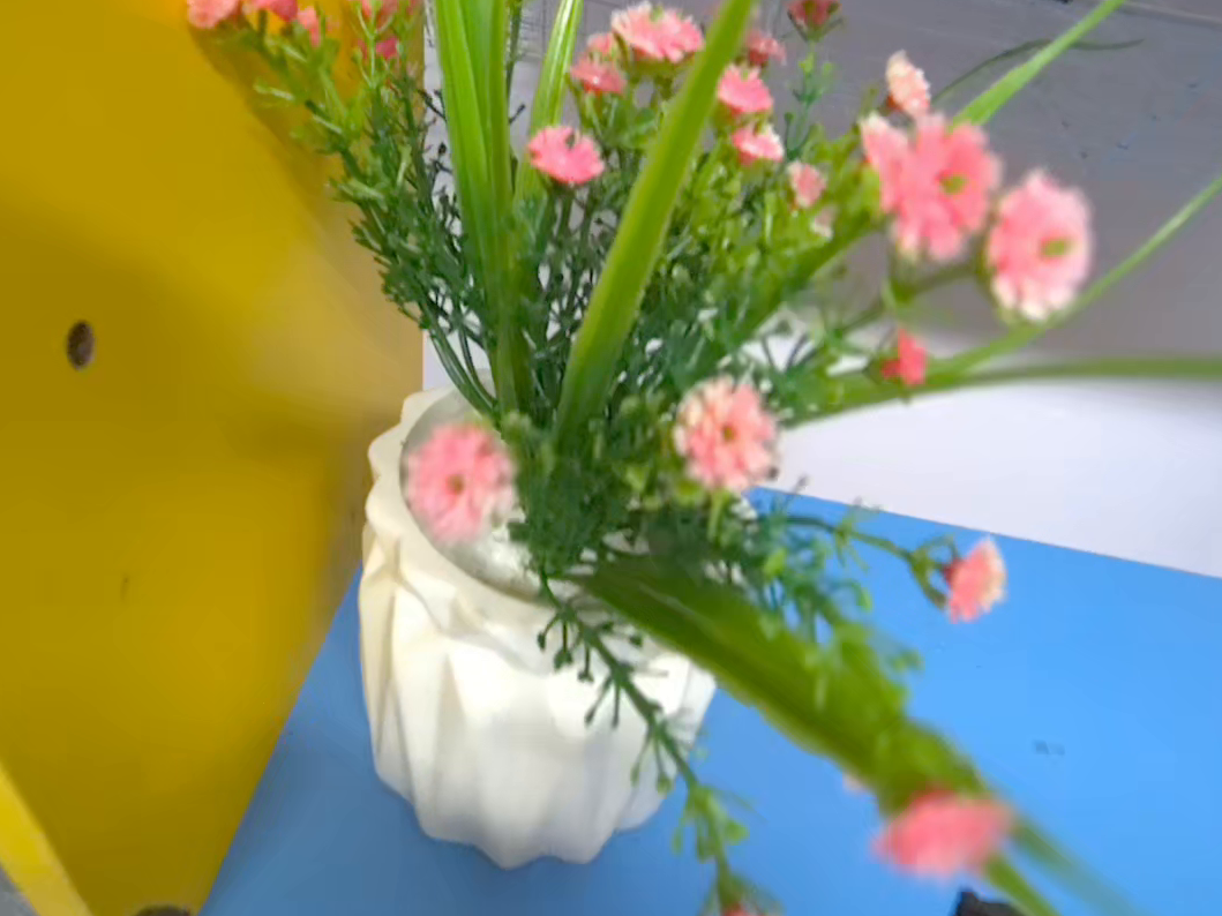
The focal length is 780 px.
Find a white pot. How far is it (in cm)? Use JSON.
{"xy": [519, 779], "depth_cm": 16.3}
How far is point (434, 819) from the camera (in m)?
0.185
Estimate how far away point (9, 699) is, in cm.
10.3
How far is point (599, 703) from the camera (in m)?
0.150
